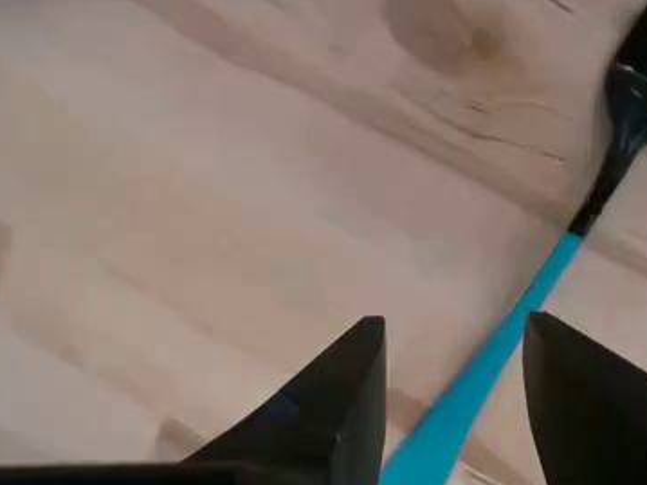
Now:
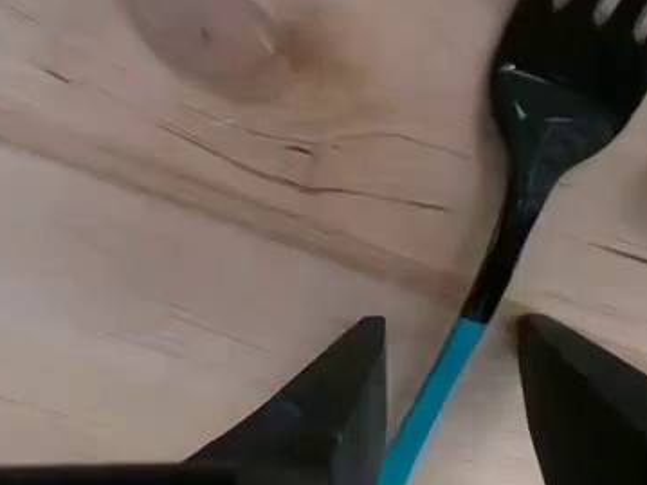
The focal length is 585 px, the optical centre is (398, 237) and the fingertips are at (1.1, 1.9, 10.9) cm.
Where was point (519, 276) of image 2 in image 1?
[608, 213]
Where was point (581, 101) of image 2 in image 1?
out of view
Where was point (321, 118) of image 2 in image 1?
[493, 90]
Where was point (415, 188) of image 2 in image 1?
[546, 143]
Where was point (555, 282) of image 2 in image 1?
[633, 222]
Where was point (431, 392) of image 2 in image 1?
[535, 286]
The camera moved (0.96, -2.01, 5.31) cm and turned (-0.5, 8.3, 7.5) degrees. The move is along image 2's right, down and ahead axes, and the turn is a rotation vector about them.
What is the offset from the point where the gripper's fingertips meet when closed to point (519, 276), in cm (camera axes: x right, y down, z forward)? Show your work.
Match in image 1: (608, 213)
Lens distortion: small
With the camera's turn undone = (608, 213) rotated by (0.5, -8.3, -7.5) degrees = (512, 188)
Shift in y = 188 - 276 = -88 px
Pixels from centre = 188 - 237 = -49 px
Depth = (focal length * move down - pixels from centre * move ahead) / shift = (585 * (-2.01) - (-49) * 5.31) / (-88) = (-1175.85 - (-260.19)) / (-88) = -915.66 / (-88) = 10.4 cm
Right of the camera = (x - centre x) * depth / focal length = (519 - 398) * 10.4 / 585 = 2.2 cm
Down from the camera = (y - centre y) * depth / focal length = (276 - 237) * 10.4 / 585 = 0.7 cm
Offset = (right, down, depth) - fingertips = (2.2, 0.7, 10.4) - (1.1, 1.9, 10.9) = (1.1, -1.2, -0.5) cm
Between the fingers? maybe
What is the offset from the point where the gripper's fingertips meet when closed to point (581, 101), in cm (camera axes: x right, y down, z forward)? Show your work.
Match in image 1: out of view, so can't triangulate
Depth ≈ 9.4 cm
Right of the camera = (x - centre x) * depth / focal length = (581 - 398) * 9.4 / 585 = 2.9 cm
Down from the camera = (y - centre y) * depth / focal length = (101 - 237) * 9.4 / 585 = -2.2 cm
Offset = (right, down, depth) - fingertips = (2.9, -2.2, 9.4) - (1.1, 1.9, 10.9) = (1.8, -4.1, -1.5) cm
Between the fingers? no
